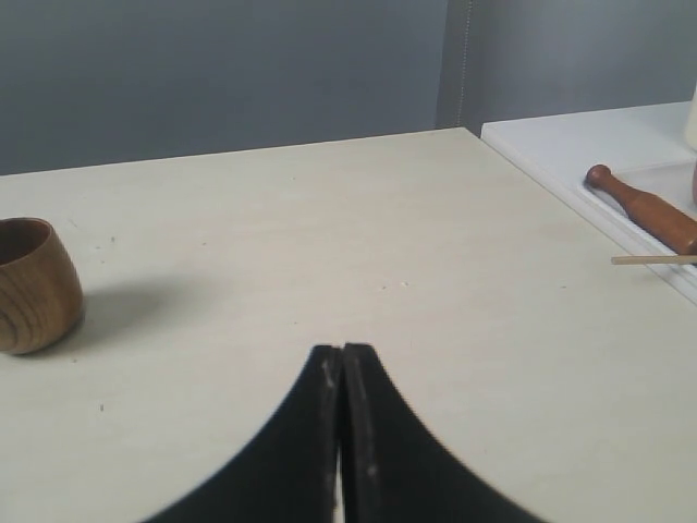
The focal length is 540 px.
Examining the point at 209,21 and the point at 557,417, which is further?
the point at 209,21

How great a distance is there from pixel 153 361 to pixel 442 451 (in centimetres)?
32.8

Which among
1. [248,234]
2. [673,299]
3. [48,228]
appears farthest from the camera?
[248,234]

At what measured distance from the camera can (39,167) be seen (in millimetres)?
843

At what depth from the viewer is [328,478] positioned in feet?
0.226

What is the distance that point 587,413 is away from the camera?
0.328 metres

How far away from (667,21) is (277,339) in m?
1.118

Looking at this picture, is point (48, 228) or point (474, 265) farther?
point (474, 265)

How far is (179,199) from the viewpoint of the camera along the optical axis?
559 millimetres

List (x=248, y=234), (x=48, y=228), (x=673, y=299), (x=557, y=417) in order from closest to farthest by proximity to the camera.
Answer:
(x=557, y=417) → (x=48, y=228) → (x=673, y=299) → (x=248, y=234)

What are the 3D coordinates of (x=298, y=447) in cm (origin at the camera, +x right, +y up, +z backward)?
(-0.7, -2.9, -7.6)

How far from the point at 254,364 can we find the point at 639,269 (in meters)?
0.324

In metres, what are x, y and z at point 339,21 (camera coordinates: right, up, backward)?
(-0.013, 0.356, -0.878)

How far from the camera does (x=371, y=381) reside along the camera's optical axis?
0.097 m

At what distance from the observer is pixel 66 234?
0.503 m

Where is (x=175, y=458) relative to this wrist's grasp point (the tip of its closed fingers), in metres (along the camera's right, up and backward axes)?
(-0.095, -0.091, -0.183)

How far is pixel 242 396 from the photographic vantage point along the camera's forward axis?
1.115ft

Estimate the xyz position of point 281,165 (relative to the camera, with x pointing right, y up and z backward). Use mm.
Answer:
(-77, 87, -628)

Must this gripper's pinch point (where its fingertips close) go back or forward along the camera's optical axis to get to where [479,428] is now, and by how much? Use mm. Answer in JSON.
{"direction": "forward", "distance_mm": 198}

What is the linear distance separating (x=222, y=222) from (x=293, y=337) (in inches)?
7.04

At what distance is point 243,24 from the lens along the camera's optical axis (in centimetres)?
83.2

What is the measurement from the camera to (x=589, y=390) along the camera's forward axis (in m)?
0.343

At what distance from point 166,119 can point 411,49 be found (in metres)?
0.433

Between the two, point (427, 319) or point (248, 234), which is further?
point (248, 234)

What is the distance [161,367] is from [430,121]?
79.2 centimetres

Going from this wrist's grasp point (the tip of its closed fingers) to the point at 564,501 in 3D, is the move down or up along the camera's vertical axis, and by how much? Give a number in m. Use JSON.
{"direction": "down", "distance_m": 0.104}

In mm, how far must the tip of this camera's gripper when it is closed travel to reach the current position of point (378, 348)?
260
